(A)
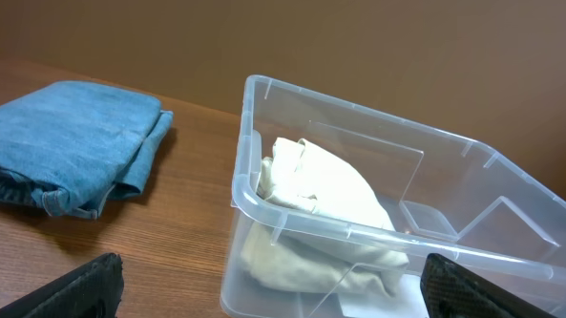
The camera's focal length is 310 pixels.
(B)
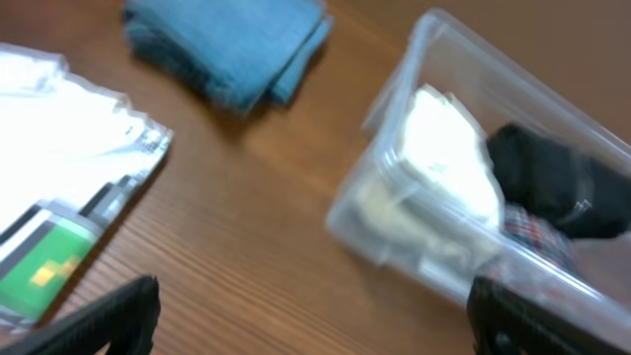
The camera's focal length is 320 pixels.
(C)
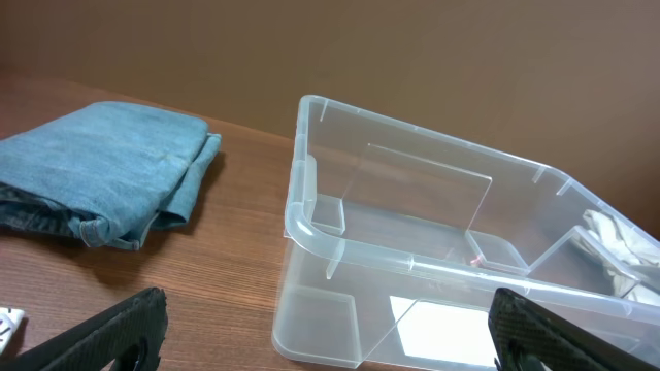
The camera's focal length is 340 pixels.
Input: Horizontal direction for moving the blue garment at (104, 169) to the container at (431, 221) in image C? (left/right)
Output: right
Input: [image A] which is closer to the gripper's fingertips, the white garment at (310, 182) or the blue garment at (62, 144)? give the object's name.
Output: white garment
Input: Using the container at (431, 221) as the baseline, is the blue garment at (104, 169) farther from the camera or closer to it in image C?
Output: closer
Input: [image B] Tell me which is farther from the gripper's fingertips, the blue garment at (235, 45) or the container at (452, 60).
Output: container
